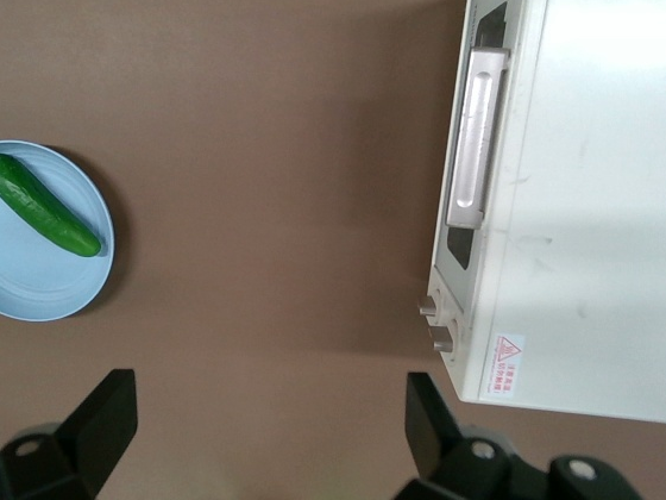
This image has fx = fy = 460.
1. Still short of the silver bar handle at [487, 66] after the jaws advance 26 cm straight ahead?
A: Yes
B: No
B
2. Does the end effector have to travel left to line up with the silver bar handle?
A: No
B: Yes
A
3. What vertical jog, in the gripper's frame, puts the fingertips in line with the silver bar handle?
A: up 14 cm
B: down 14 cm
A
